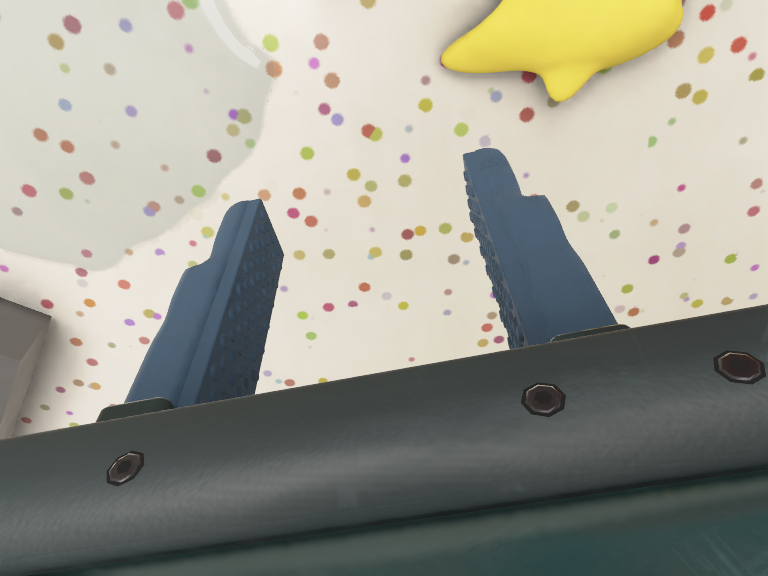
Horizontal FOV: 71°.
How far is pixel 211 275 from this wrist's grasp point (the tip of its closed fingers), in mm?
51

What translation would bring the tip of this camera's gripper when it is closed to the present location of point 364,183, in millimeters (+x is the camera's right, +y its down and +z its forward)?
(-8, -41, 179)

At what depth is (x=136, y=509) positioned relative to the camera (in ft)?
0.197

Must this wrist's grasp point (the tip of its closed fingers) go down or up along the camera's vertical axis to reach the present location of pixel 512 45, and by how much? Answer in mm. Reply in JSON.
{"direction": "up", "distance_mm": 97}

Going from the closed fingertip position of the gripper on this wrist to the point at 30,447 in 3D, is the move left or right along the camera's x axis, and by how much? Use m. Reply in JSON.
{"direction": "left", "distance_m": 0.043}

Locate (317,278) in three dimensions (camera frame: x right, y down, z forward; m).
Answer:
(-0.046, -0.007, 0.373)

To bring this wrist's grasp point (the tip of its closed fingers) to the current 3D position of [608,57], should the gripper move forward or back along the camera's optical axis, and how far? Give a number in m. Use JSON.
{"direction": "forward", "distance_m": 0.114}

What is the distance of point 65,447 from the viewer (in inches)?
2.76

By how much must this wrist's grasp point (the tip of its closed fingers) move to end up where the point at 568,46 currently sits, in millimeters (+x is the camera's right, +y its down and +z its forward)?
(94, -95, 110)

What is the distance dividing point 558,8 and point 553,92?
0.040m

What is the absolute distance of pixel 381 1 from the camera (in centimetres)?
26.8

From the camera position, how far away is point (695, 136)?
0.317 meters

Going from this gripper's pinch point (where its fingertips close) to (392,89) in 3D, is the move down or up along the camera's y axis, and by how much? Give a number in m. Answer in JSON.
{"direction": "up", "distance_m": 0.087}

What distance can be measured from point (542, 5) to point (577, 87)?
0.045 metres

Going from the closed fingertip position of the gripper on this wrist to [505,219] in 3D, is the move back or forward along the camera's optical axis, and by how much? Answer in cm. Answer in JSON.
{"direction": "back", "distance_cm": 4.0}

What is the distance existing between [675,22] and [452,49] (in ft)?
0.352

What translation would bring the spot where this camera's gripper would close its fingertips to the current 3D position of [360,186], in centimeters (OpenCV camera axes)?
(-1.0, -4.0, 18.0)

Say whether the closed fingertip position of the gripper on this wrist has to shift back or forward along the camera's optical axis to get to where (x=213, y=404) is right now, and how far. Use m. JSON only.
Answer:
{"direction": "back", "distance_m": 0.081}

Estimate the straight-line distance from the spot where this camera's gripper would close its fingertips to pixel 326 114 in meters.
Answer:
0.172

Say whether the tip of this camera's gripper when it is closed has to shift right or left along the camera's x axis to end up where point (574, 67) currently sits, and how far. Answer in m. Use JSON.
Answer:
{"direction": "right", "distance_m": 0.100}
